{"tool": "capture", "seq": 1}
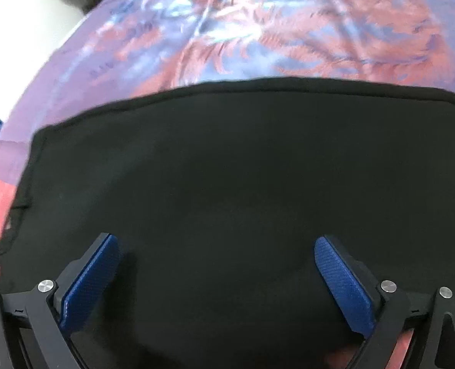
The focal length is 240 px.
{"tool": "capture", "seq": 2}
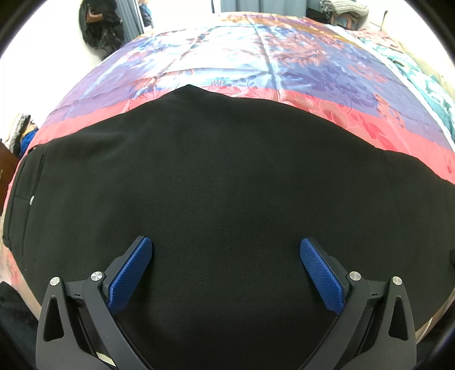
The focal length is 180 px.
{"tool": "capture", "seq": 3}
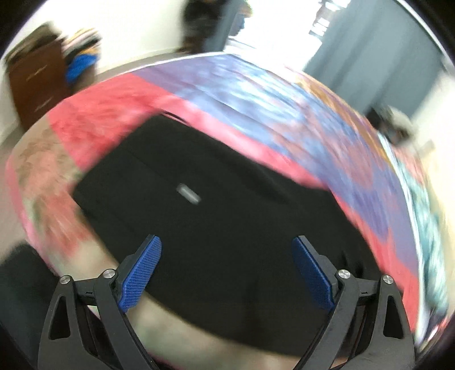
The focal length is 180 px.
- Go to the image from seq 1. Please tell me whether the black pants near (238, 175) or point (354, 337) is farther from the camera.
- For the black pants near (238, 175) versus point (354, 337), the deeper object is the black pants near (238, 175).
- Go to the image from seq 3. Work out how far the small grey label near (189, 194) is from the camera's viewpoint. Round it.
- The small grey label near (189, 194) is at a depth of 19 cm.
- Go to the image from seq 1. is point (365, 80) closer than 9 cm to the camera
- no
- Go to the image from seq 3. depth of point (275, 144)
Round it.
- The depth of point (275, 144) is 33 cm.
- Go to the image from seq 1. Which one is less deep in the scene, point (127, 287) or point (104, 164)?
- Looking at point (127, 287) and point (104, 164), the camera sits closer to point (127, 287).
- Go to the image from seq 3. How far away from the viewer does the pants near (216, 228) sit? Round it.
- The range from the camera to the pants near (216, 228) is 18 cm.
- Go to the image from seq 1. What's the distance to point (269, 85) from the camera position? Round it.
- The distance from the camera to point (269, 85) is 17 cm.
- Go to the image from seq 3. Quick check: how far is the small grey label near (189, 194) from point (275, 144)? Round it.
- The distance of the small grey label near (189, 194) from point (275, 144) is about 22 cm.
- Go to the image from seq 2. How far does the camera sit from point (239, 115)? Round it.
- The picture puts point (239, 115) at a depth of 14 cm.
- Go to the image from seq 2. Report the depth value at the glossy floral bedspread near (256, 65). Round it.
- The camera is separated from the glossy floral bedspread near (256, 65) by 24 cm.
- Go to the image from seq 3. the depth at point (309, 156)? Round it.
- The estimated depth of point (309, 156) from the camera is 35 cm.
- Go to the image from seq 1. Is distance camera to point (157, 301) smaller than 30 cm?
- yes
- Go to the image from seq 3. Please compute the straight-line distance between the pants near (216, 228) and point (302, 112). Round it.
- Going straight from the pants near (216, 228) to point (302, 112) covers 50 cm.
